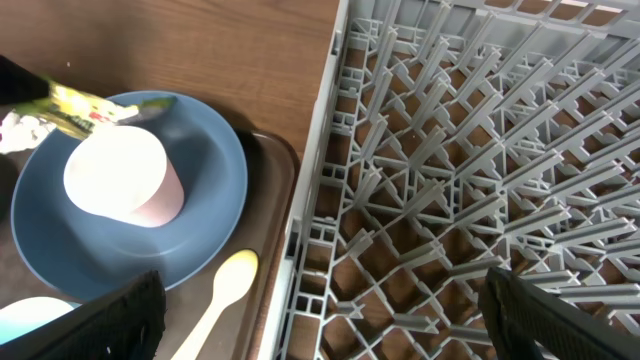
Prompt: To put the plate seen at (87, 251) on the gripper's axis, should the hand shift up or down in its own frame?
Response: Shift down.

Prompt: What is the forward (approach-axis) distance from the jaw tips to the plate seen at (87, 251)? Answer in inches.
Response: Around 6.9 inches to go.

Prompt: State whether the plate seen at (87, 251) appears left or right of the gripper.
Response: My answer: left.

